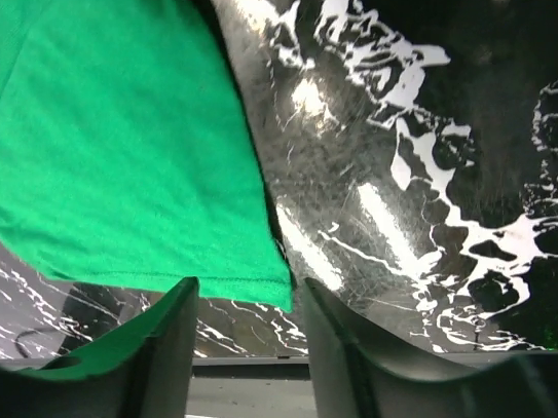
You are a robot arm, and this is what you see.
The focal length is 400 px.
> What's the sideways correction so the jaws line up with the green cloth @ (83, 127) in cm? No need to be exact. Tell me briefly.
Just about 6 centimeters left.
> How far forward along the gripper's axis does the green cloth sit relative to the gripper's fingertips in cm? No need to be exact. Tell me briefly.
Still 5 centimeters.
